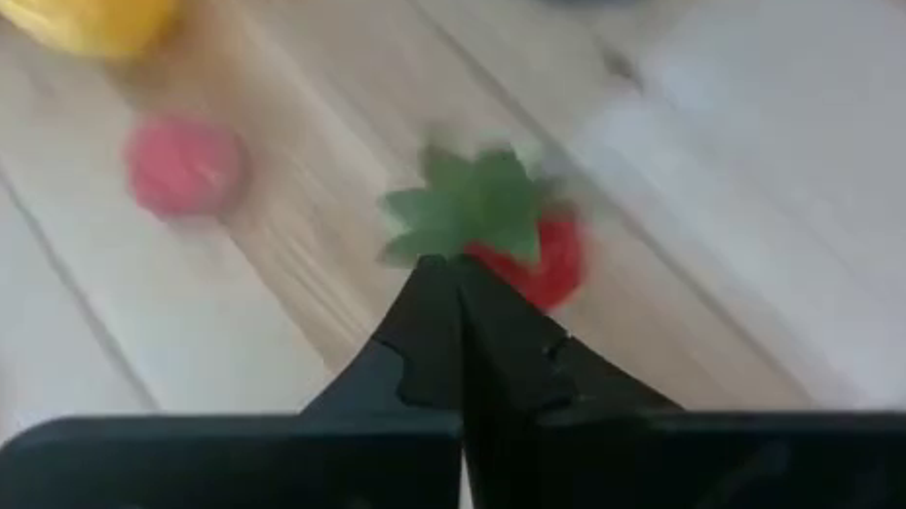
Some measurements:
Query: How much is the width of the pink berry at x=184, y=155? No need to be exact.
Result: The pink berry at x=184, y=155 has a width of 1 inch.
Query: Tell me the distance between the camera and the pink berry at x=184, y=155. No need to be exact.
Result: Looking through the camera, the pink berry at x=184, y=155 is about 6 inches away.
